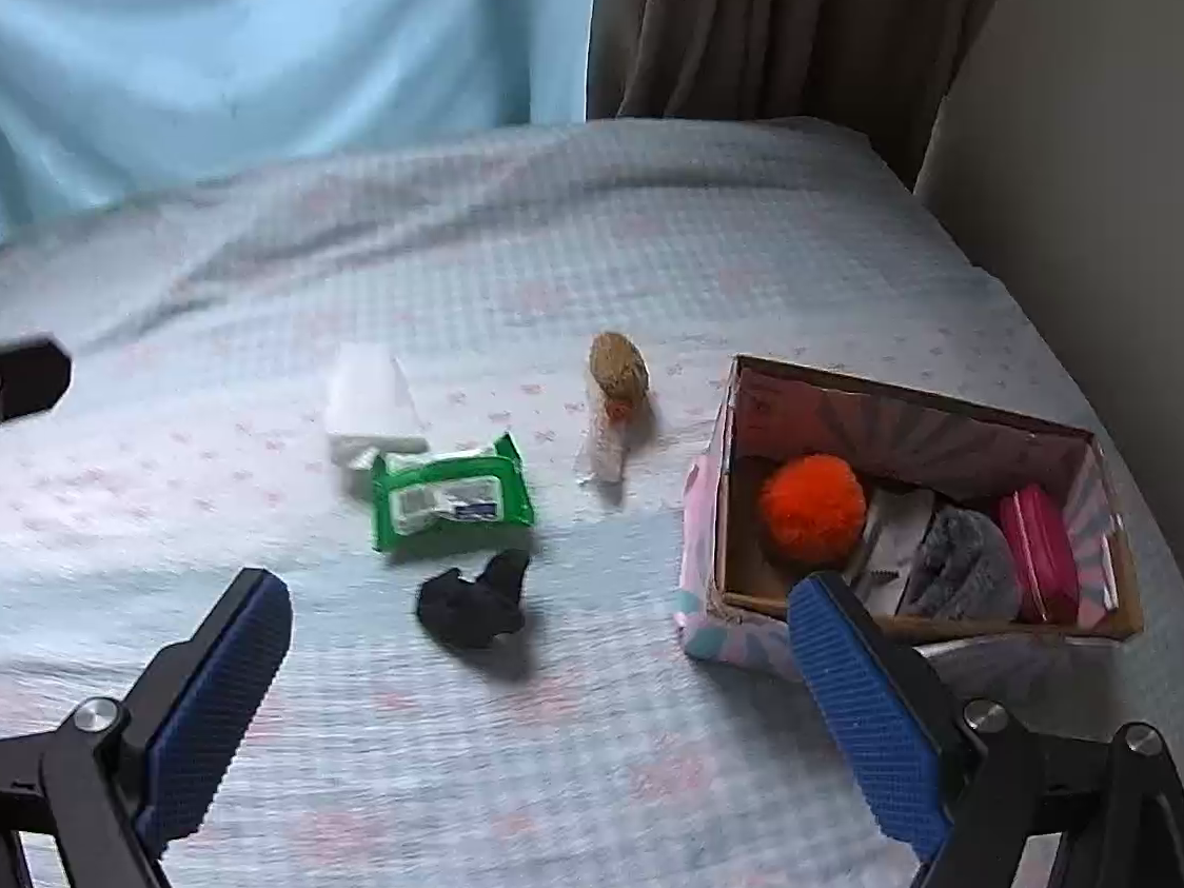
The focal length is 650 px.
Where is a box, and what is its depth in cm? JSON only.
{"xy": [974, 453], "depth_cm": 40.7}
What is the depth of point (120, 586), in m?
0.413
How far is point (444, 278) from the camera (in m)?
0.630
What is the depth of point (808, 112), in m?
0.897
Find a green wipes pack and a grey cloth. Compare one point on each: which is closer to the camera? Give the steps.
Green wipes pack: pixel (459, 487), depth: about 44.6 cm
Grey cloth: pixel (963, 576), depth: about 35.3 cm
Depths: 35.3 < 44.6
Closer: grey cloth
